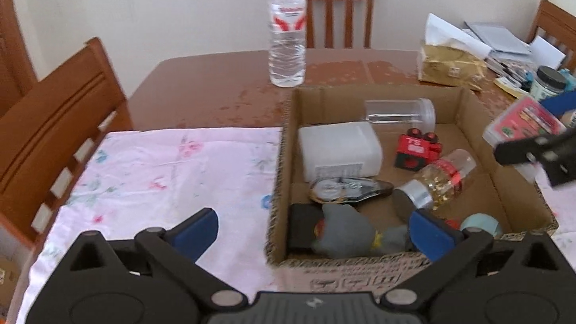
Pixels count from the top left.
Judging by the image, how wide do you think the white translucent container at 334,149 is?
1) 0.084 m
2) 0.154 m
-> 1)
